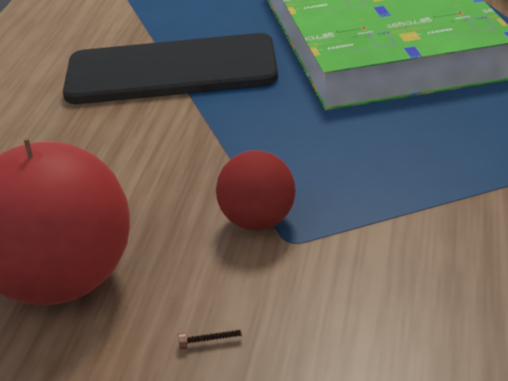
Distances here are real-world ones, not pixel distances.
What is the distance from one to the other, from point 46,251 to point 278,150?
194 millimetres

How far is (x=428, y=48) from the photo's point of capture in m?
0.654

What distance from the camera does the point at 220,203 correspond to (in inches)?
21.13

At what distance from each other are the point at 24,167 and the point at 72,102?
0.695 ft

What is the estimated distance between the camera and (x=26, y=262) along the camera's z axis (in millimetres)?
467

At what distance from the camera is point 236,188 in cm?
52.5

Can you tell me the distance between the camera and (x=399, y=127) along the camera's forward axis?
0.629 metres

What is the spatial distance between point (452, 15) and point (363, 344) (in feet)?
0.999

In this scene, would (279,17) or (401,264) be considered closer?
(401,264)

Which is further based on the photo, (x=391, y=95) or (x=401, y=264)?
(x=391, y=95)

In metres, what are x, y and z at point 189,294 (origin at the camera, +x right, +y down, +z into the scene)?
(-0.033, 0.053, 0.510)

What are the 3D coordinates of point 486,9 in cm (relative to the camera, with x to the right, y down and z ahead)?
(16.0, -12.5, 69.7)

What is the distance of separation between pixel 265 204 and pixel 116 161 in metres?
0.135

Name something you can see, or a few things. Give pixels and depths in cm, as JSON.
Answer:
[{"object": "ball", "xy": [255, 190], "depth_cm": 52.3}, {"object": "phone", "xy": [170, 68], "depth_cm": 70.1}]

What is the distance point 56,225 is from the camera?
466 mm

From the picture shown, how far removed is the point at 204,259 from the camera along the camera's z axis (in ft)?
1.749

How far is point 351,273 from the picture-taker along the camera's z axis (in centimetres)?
51.5

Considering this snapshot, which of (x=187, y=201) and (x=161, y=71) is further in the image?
(x=161, y=71)
